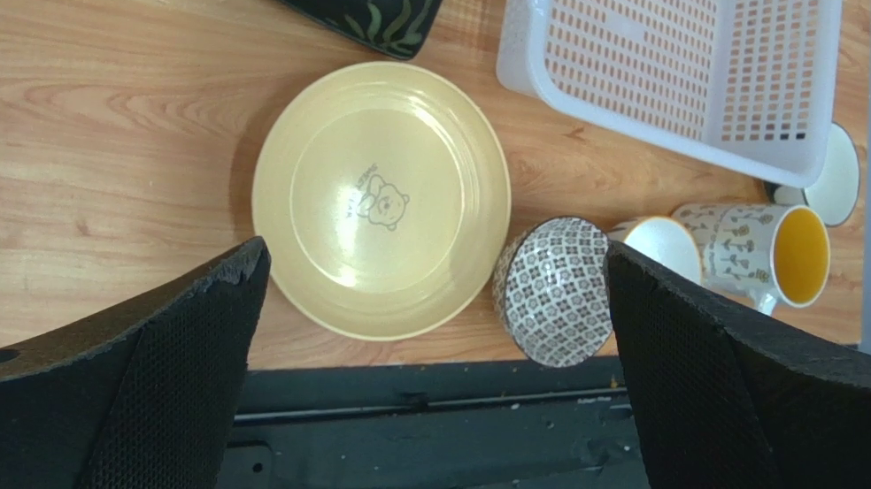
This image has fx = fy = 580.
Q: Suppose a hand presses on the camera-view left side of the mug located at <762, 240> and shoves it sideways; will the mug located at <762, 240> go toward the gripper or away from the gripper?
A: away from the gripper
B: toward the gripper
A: A: away from the gripper
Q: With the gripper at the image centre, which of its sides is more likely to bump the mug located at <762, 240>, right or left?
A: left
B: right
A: B: right
